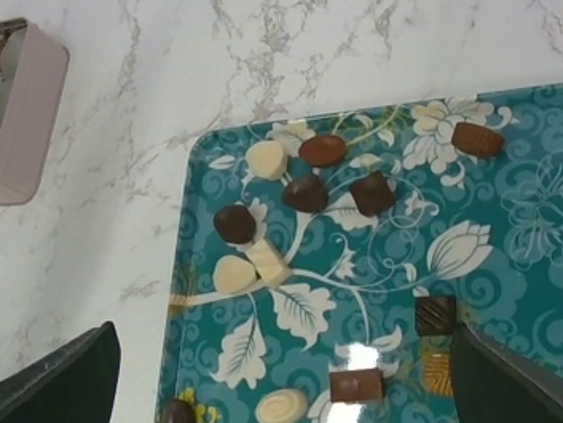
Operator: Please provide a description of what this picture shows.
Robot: The picture shows several brown and cream-coloured pieces resembling chocolates scattered on a teal floral tray, which rests on a white marble-patterned surface, with part of a pinkish container at the upper left and two dark gripper fingers at the lower edges.
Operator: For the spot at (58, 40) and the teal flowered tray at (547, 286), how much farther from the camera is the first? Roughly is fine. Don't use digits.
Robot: twelve inches
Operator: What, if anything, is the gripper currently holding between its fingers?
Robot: Nothing
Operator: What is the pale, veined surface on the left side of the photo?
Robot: A marble-patterned surface
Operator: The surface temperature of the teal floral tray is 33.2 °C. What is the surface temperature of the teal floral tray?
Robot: 33.2 °C
